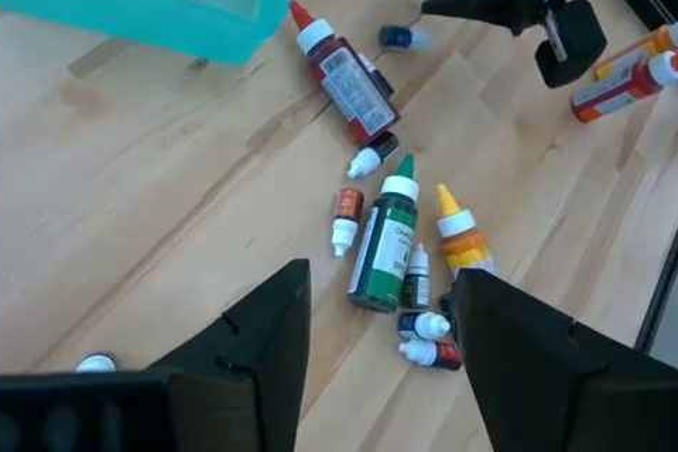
Prompt: If the yellow-orange bottle near (465,247) were stacked directly on top of the red bottle near (339,71), which way would the yellow-orange bottle near (465,247) have to shift sideways in the image: left or right?
Response: Left

Prompt: If the yellow-orange bottle near (465,247) were in the middle of the frame, which direction, left or right, would the camera turn to put the red bottle near (339,71) there instead?
Response: Left

